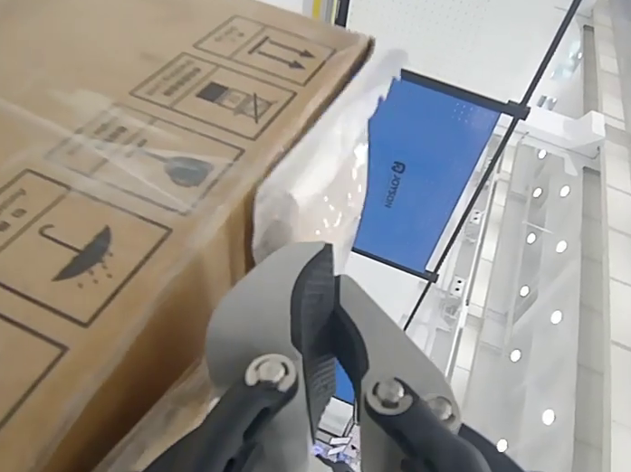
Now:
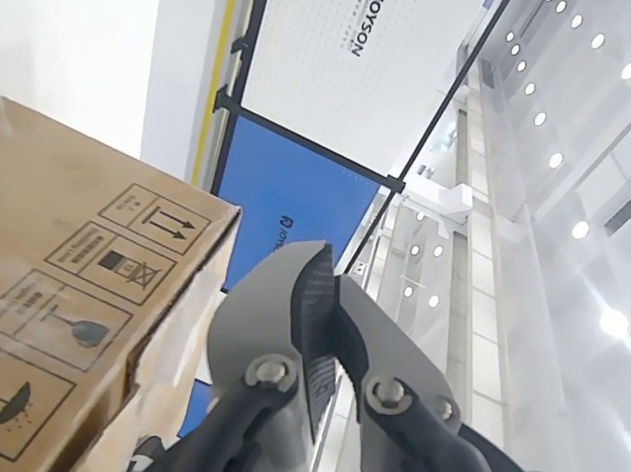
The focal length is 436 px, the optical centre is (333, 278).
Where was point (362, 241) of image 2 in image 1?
[477, 188]
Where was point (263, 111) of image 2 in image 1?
hidden
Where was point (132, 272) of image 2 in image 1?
[240, 104]
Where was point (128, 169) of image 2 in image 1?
[226, 3]
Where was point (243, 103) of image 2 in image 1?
hidden
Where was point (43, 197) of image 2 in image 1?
[127, 33]
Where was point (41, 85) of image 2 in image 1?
out of view
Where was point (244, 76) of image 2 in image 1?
[344, 11]
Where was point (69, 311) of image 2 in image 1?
[161, 146]
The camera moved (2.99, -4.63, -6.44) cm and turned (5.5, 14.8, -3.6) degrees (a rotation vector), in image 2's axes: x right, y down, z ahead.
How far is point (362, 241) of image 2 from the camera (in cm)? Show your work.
In image 1: (477, 188)
Lens distortion: small
With the camera's turn undone = (477, 188) rotated by (-5.5, -14.8, 3.6) degrees = (362, 240)
Parallax in y = 240 - 241 = -1 px, too small to triangulate
Estimated depth ≈ 285.0 cm
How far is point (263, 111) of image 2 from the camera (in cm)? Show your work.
In image 1: hidden, so can't triangulate
Estimated depth ≈ 240.7 cm
